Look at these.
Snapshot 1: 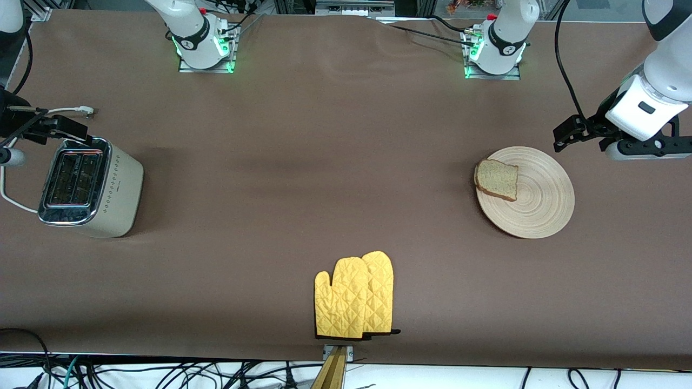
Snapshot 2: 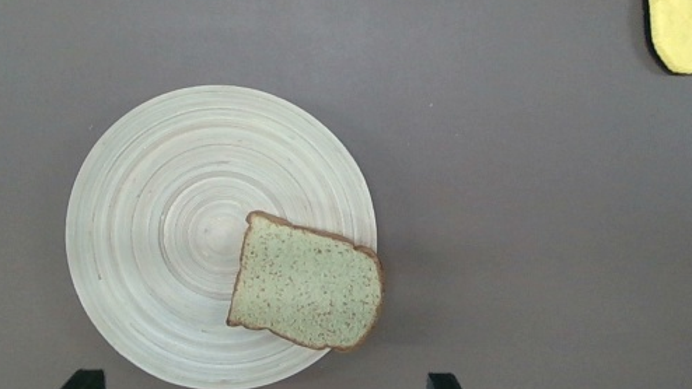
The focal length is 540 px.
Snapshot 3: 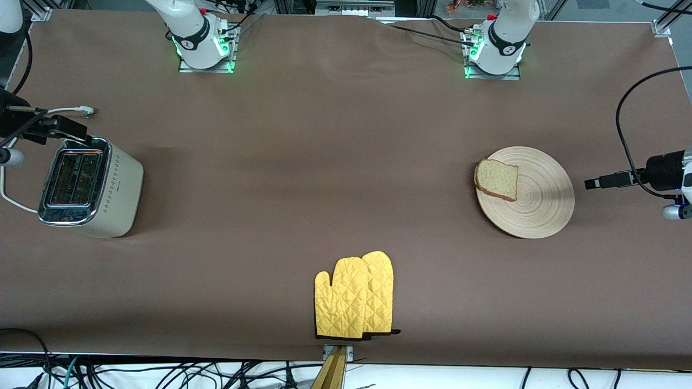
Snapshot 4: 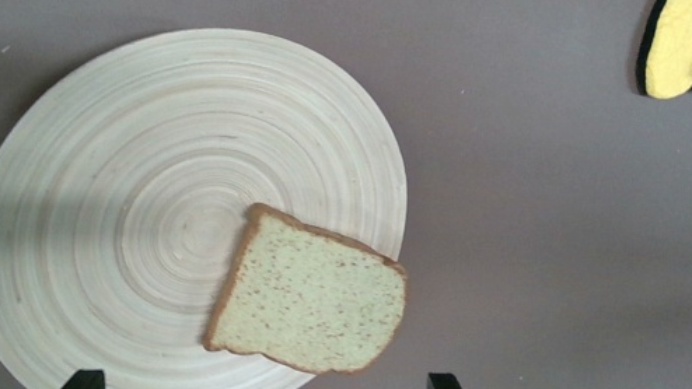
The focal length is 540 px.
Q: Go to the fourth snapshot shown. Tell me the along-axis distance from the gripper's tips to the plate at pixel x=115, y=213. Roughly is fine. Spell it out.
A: One hundred ninety-eight millimetres.
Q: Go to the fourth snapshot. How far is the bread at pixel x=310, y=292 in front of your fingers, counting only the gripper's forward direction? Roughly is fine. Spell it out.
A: Two hundred forty-four millimetres.
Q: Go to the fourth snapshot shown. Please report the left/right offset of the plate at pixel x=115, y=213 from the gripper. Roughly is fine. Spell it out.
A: Left: one hundred fourteen millimetres.
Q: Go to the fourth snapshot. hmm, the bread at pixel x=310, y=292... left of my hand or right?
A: Right.
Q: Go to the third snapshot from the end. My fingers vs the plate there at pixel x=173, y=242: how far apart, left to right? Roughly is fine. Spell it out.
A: Left: one hundred twenty-two millimetres.
